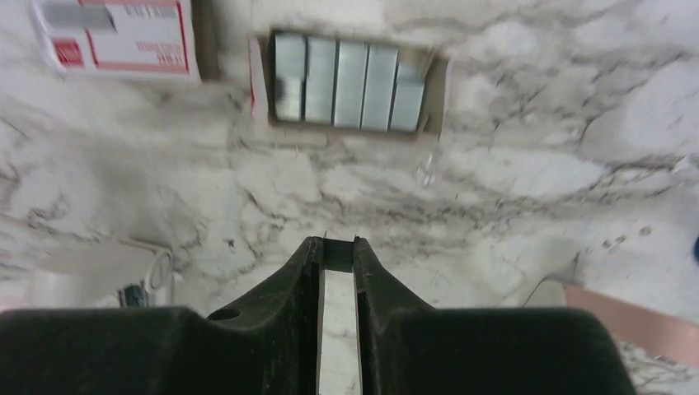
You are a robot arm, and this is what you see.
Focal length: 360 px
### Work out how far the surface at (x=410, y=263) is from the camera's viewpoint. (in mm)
204 millimeters, roughly.

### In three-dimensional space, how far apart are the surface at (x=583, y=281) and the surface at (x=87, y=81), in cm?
Estimated: 28.0 centimeters.

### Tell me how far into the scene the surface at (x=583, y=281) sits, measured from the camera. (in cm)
About 20.2 centimeters from the camera.

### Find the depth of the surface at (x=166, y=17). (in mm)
It's 140 millimeters away.

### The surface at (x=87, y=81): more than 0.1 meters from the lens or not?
yes

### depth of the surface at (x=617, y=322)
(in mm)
The surface at (x=617, y=322) sits about 153 millimeters away.

